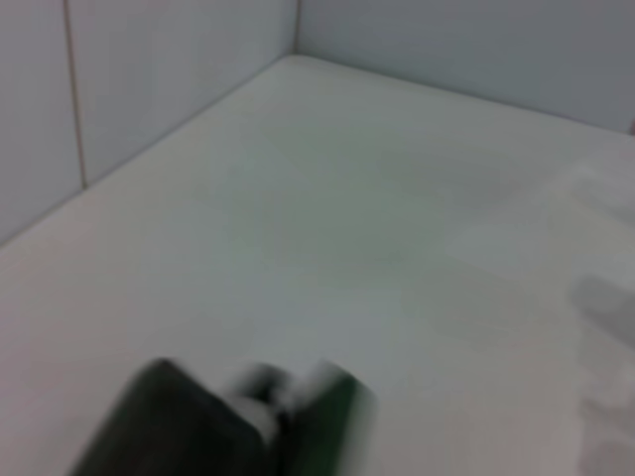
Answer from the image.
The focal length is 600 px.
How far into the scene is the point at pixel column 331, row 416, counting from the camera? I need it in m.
Estimated at 0.201 m.

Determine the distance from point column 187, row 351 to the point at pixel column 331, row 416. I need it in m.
Close to 0.137 m.

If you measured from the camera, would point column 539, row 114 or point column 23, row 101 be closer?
Point column 23, row 101, I think.

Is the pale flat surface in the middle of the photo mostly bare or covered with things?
Mostly bare

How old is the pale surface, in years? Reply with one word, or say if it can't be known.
Unknown

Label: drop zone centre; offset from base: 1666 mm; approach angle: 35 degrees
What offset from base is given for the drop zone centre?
The drop zone centre's offset from base is 1666 mm.

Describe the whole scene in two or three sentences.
A pale, mostly empty flat surface fills much of the view, with light grey upright panels meeting at a corner behind it. A blurry dark shape, probably part of the gripper, pokes in from the bottom edge. Soft grey shadows fall on the surface at the right.

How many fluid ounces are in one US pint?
There are 16 US fluid ounces in one US pint.

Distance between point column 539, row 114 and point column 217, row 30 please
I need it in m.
Around 0.356 m.

